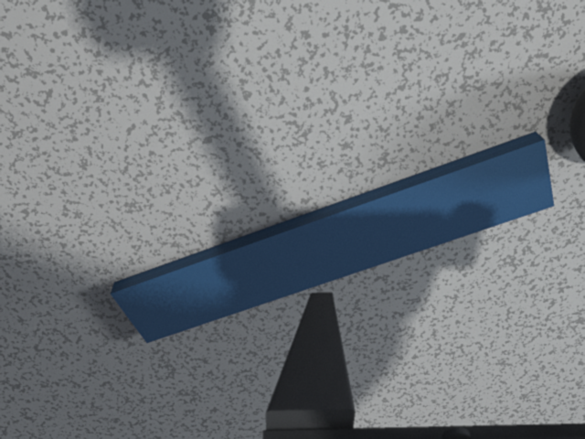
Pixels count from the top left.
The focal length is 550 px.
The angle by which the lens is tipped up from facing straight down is 32°.
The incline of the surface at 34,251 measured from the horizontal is 0°.
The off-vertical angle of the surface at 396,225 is 90°.
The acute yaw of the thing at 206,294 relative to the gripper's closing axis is 21°.
